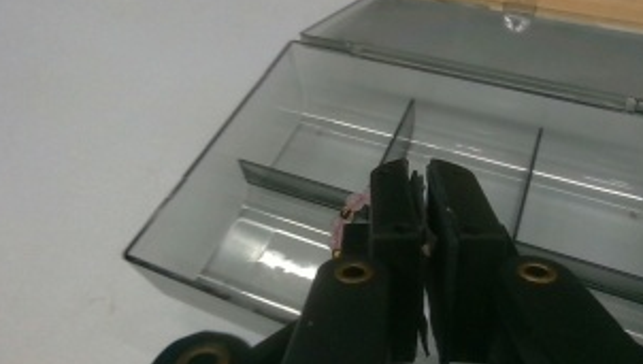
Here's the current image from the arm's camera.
**How much distance separates the camera from pixel column 326, row 273 in millimetres?**
71mm

**Distance of pixel column 141, row 322 from camera < 300mm? Reply YES or NO.**
YES

**depth from camera for pixel column 190, row 35
Measure in millimetres.**
316mm

**Is pixel column 47, row 245 farther from the camera than pixel column 228, row 60? Reply YES or NO.**
NO

**So which is further, pixel column 331, row 1 or pixel column 318, row 150?**
Pixel column 331, row 1

